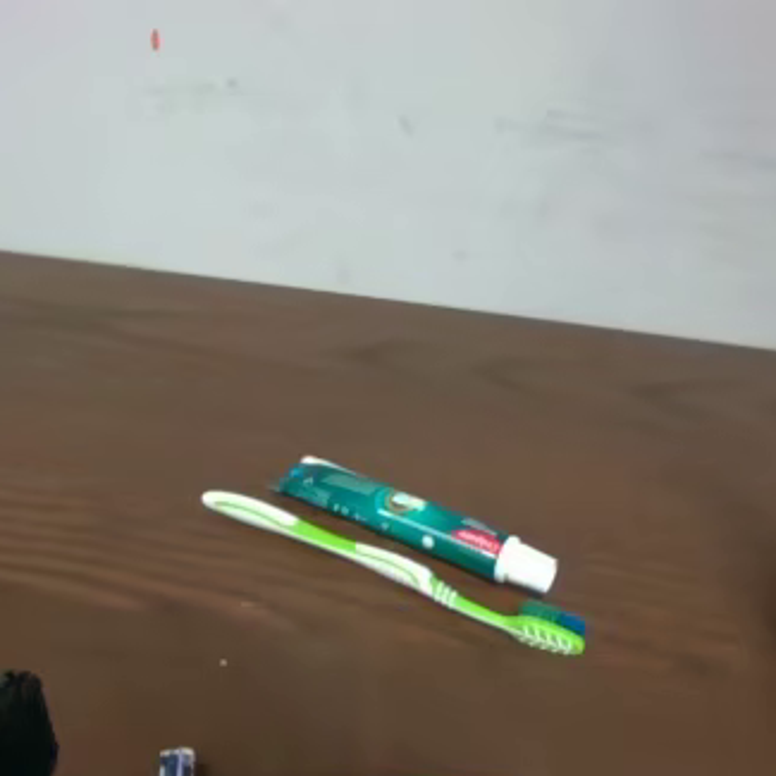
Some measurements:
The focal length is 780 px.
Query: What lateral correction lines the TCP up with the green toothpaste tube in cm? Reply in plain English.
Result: That's 2.3 cm to the right.
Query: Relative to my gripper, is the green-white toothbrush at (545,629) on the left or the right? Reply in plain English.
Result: From what I can see, right.
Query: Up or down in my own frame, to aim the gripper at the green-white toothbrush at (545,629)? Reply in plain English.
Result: The gripper should go down.
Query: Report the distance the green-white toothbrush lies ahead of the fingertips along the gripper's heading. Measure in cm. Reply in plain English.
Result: It's 18.4 cm.
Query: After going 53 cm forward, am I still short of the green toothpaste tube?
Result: no
